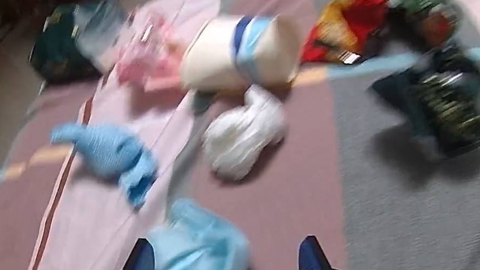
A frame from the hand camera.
**Where the blue rag is the reference, is the white wad right or left of it in the photo?**
right

**Look at the cloth at 449,243. Is the cup farther from the camera than that, or closer?**
farther

**When the cloth at 449,243 is moved to the cup, does it go right or left in the photo?**
left

**vertically in the picture, does the cloth at 449,243 go down or up to reach the blue rag?**
up

**Measured from the camera, is the cloth at 449,243 farther or closer than the blue rag?**
closer

